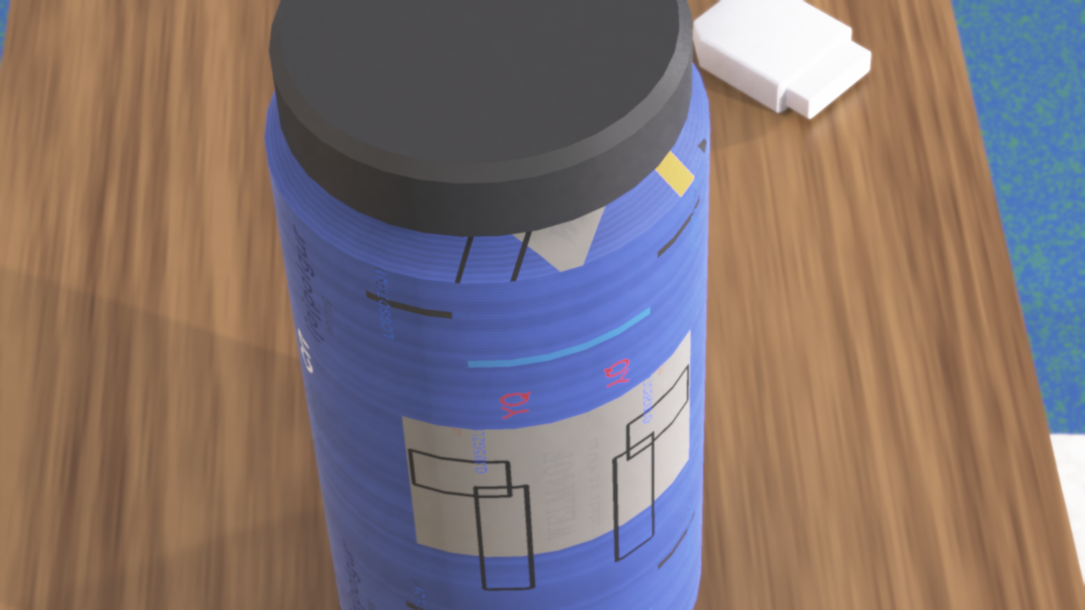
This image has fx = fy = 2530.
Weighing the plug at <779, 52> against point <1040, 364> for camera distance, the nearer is the plug at <779, 52>.
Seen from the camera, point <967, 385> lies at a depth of 510 millimetres.
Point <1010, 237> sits 1926 millimetres from the camera.
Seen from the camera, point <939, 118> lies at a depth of 562 millimetres.
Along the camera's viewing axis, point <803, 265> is 534 millimetres out.
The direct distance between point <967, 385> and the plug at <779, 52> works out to 96 millimetres.
